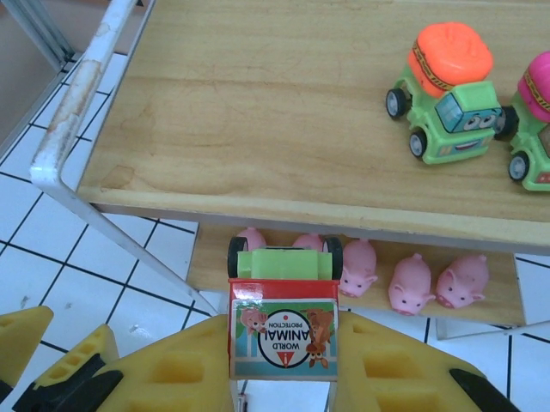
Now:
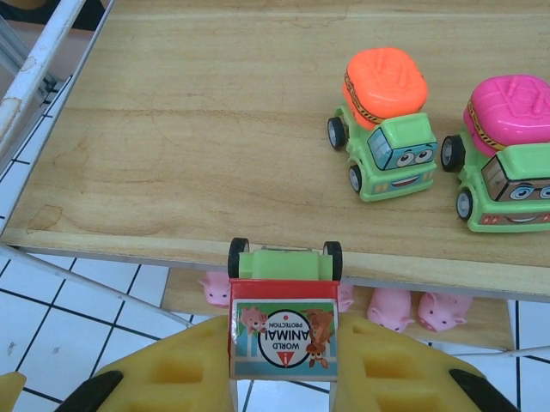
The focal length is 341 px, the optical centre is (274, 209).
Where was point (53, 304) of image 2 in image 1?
[67, 262]
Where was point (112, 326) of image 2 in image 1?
[123, 286]
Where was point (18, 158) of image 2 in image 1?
[35, 122]
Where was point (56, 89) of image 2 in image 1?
[74, 59]
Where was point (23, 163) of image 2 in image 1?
[40, 127]
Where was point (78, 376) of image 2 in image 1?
[90, 331]
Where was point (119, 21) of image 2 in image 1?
out of view
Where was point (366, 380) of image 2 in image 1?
on the gripper
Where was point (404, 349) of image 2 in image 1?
on the gripper
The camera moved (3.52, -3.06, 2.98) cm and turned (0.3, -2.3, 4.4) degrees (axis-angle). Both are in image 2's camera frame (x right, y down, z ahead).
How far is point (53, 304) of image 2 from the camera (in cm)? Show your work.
Same point in image 1: (67, 262)
Lens distortion: small
With the camera's turn undone = (67, 262) rotated by (-0.3, 2.3, -4.4) degrees = (90, 277)
Shift in x = 90 − 53 = 37 px
Pixels from centre = 90 − 274 = -184 px
Depth = (focal length × move right − pixels from centre × move ahead) ÷ shift = (341 × 3.52 − (-184) × 2.98) ÷ 37 = (1200.32 − (-548.32)) ÷ 37 = 1748.64 ÷ 37 = 47.3 cm
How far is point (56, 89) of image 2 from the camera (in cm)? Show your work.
Same point in image 1: (74, 59)
Lens distortion: small
With the camera's turn undone = (74, 59) rotated by (-0.3, 2.3, -4.4) degrees = (82, 79)
Shift in x = 82 − 56 = 26 px
Pixels from centre = 82 − 274 = -192 px
Depth = (focal length × move right − pixels from centre × move ahead) ÷ shift = (341 × 3.52 − (-192) × 2.98) ÷ 26 = (1200.32 − (-572.16)) ÷ 26 = 1772.48 ÷ 26 = 68.2 cm
